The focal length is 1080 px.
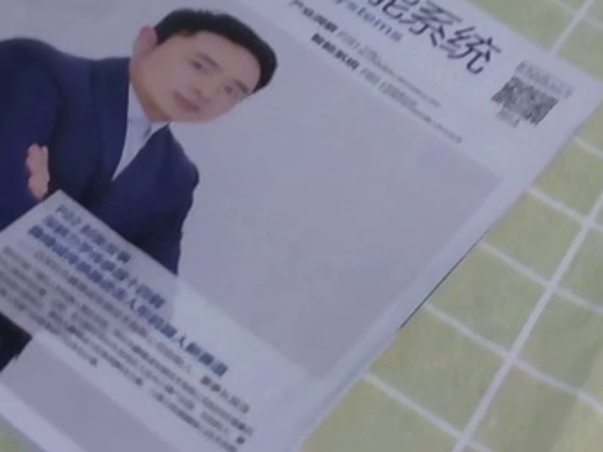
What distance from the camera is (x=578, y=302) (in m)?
0.398

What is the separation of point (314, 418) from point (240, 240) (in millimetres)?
70

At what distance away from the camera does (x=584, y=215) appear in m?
0.428

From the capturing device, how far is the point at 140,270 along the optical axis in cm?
34.9

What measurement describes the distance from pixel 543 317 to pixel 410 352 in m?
0.056

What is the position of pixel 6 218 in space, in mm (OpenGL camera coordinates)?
(-95, 3, -346)

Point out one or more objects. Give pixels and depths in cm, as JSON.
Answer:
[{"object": "book", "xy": [127, 197], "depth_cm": 36.6}]

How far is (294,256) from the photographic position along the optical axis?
0.373 meters

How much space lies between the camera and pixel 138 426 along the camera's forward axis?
1.025 feet

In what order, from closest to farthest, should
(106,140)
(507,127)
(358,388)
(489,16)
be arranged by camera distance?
1. (358,388)
2. (106,140)
3. (507,127)
4. (489,16)

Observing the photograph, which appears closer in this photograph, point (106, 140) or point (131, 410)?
point (131, 410)

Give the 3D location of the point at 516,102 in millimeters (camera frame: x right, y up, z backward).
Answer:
(87, 50, -459)

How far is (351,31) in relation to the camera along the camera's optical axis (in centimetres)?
45.7

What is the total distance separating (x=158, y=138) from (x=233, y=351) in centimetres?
9.0

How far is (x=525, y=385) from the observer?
368 millimetres

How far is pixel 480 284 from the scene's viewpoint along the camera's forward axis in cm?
39.0

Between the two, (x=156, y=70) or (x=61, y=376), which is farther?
(x=156, y=70)

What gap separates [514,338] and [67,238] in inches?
6.13
